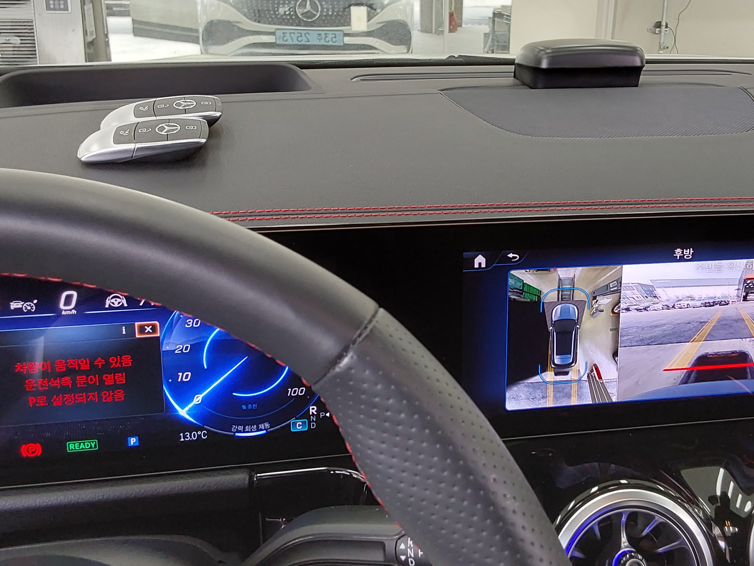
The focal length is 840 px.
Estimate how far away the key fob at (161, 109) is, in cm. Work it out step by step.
Edge pixels: (108, 114), (222, 109)
Physical size ≈ 7.4 cm
Size in pixels = √((222 - 108)² + (114 - 109)²) = 114 px
Distance = focal length · physical size / size in pixels = 840 · 7.4 / 114 = 54.5 cm
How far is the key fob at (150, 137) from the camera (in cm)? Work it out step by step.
Edge pixels: (79, 146), (207, 138)
Physical size ≈ 7.8 cm
Size in pixels = √((207 - 79)² + (146 - 138)²) = 128 px
Distance = focal length · physical size / size in pixels = 840 · 7.8 / 128 = 51.2 cm
